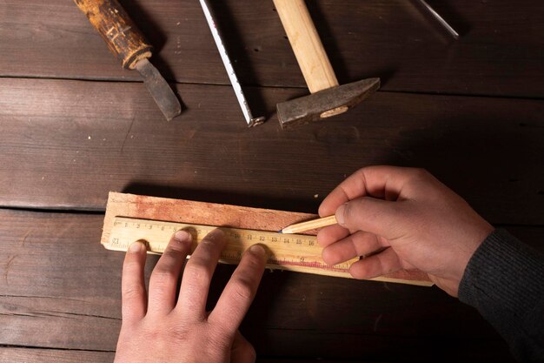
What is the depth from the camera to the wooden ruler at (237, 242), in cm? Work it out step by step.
Edges: (110, 233), (357, 260)
Physical size across the view: about 19.5 cm
Apparent size = sqrt((357 - 110)^2 + (260 - 233)^2) = 248 px
Focal length: about 800 px
Distance from the camera = focal length * physical size / apparent size = 800 * 19.5 / 248 = 62.9 cm
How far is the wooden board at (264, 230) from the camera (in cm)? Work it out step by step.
Edges: (100, 236), (424, 273)
Physical size across the view: about 25.9 cm
Apparent size = sqrt((424 - 100)^2 + (273 - 236)^2) = 326 px
Distance from the camera = focal length * physical size / apparent size = 800 * 25.9 / 326 = 63.6 cm
